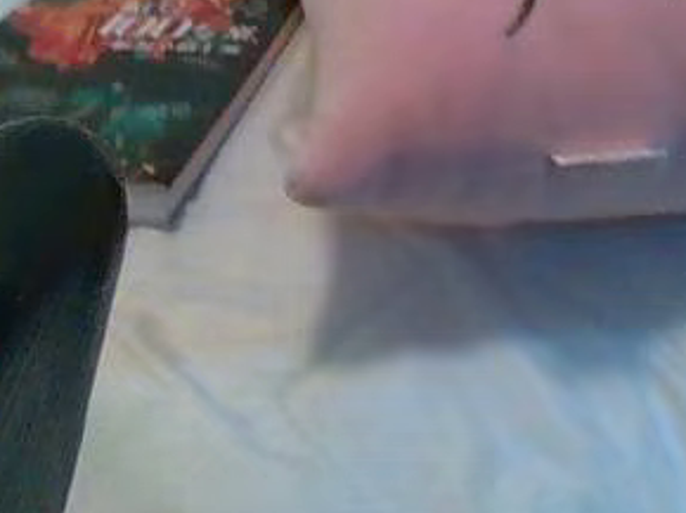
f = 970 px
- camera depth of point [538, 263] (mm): 332
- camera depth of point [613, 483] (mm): 278
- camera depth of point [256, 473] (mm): 274
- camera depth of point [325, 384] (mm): 293
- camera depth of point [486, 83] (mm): 252
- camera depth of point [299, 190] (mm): 254
